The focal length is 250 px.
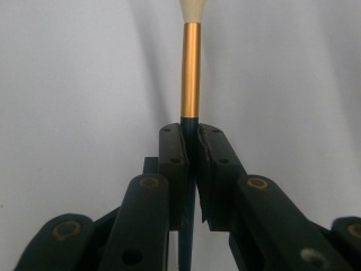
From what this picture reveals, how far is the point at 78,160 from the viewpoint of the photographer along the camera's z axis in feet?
0.413

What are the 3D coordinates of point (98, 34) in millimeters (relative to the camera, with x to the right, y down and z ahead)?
(-42, -52, 123)

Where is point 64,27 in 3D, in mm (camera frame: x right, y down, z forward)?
(-59, -55, 122)

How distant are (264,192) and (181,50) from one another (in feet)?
0.285

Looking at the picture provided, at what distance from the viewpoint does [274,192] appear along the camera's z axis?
0.226ft

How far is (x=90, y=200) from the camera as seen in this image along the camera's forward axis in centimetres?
12.8

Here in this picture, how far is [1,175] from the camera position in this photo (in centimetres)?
12.3

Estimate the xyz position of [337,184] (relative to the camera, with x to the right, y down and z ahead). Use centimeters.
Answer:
(8.5, 2.7, 13.7)

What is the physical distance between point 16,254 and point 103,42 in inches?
4.82

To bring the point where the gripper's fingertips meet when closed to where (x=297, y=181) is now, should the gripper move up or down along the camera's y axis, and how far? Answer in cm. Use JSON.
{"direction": "down", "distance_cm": 1.8}

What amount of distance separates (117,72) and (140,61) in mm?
13

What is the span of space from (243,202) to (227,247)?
81 mm

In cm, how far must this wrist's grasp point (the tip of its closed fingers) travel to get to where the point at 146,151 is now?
2.7

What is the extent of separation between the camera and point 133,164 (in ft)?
0.423

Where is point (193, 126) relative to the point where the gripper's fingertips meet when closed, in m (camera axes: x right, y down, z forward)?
(0.002, -0.010, -0.017)

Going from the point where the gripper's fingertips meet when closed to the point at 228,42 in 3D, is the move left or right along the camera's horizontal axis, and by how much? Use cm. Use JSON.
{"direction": "right", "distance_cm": 2.2}

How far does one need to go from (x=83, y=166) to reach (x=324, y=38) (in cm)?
14.3

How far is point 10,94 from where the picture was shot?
4.77 inches

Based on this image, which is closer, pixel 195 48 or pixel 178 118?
pixel 195 48

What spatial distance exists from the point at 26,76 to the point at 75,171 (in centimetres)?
5.5

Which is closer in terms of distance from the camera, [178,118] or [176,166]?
[176,166]

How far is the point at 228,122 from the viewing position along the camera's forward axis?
0.131m

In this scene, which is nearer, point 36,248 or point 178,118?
point 36,248

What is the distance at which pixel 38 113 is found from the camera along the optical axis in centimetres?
12.3

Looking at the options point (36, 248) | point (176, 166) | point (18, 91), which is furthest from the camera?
point (18, 91)

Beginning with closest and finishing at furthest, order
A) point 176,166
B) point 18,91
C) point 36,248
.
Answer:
1. point 36,248
2. point 176,166
3. point 18,91

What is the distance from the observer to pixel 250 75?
0.428ft
